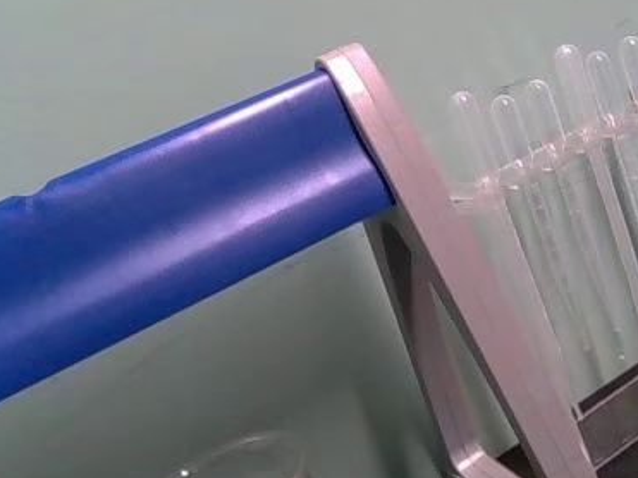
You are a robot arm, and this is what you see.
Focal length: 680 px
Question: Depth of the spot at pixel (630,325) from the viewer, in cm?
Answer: I'd say 49.5 cm.

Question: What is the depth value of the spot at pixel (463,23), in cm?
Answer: Approximately 47.7 cm.

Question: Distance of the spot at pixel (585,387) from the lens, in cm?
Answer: Roughly 48.6 cm.

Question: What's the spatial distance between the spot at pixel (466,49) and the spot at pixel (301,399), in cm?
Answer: About 27.2 cm apart.

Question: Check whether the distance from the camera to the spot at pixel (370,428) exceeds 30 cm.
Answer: Yes.

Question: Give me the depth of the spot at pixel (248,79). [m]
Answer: That's 0.443 m.

